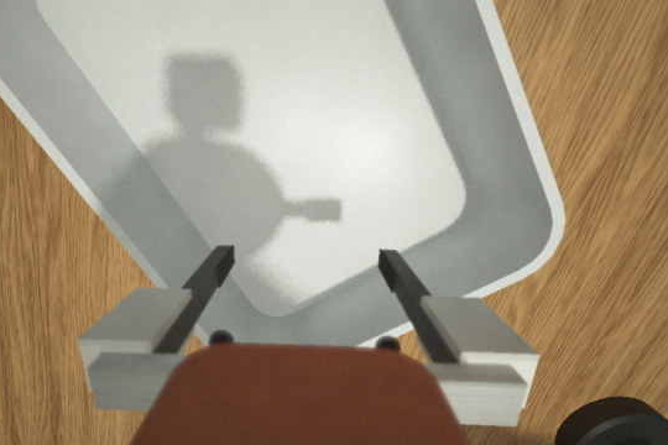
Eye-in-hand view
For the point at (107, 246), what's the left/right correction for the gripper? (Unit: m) 0.153 m to the left
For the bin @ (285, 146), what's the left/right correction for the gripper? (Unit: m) 0.015 m to the left
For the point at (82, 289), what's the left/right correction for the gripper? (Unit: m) 0.181 m to the left
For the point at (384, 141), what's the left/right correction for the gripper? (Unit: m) 0.051 m to the right
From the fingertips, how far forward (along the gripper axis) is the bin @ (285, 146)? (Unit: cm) about 7.5 cm
